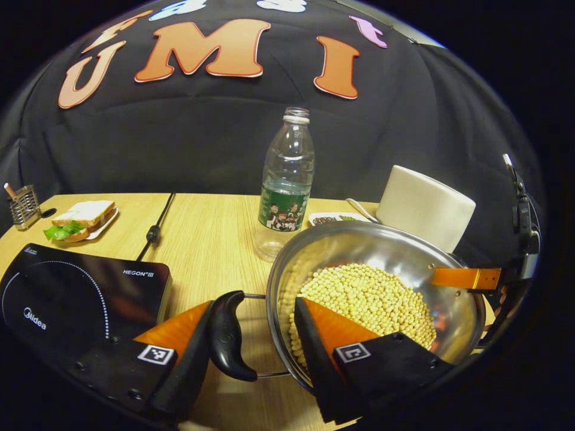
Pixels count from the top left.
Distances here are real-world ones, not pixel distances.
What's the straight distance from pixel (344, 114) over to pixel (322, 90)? 0.10 metres.
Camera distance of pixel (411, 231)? 0.33 metres.
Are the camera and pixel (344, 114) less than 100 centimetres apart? Yes.
